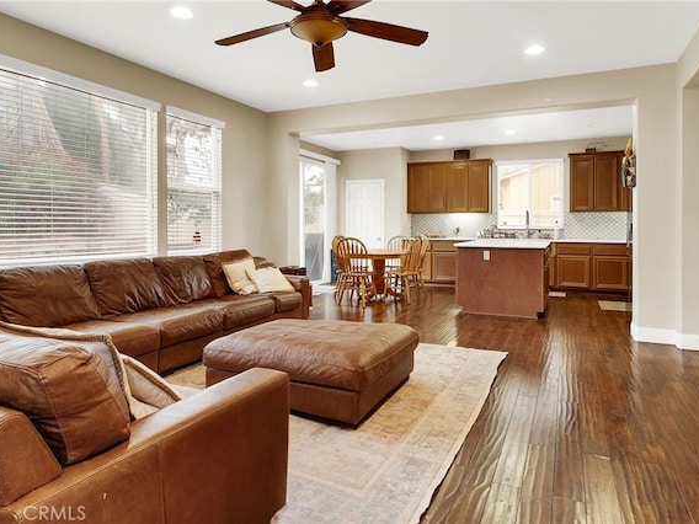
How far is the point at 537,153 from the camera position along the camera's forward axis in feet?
27.9

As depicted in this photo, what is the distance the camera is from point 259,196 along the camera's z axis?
6.32 m

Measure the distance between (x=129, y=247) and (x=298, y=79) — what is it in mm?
2452

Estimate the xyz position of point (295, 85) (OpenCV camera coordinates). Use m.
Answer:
(-0.60, -1.96, 5.20)

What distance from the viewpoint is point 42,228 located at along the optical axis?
377 centimetres

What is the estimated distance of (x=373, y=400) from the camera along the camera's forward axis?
2654mm

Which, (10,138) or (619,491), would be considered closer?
(619,491)

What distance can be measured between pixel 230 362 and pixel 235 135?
383cm

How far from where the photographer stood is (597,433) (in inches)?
96.5

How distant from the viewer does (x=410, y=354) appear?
316 centimetres

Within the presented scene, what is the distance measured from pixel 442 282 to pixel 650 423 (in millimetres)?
6273

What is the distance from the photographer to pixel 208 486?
1.28 meters

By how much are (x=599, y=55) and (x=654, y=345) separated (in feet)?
8.94

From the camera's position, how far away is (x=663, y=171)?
4.47 meters

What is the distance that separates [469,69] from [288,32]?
6.11 feet

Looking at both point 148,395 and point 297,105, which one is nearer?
point 148,395

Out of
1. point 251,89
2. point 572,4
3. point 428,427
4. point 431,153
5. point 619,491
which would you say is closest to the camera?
point 619,491

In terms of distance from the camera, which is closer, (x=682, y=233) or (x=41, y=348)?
(x=41, y=348)

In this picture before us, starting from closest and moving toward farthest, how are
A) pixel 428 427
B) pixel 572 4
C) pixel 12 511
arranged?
pixel 12 511 → pixel 428 427 → pixel 572 4

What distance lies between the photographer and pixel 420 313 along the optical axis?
6.04 meters

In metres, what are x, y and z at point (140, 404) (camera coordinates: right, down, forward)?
(-0.60, 0.41, 1.35)

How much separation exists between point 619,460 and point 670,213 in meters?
3.26

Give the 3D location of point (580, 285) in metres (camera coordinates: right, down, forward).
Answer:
(3.88, 0.40, 7.85)
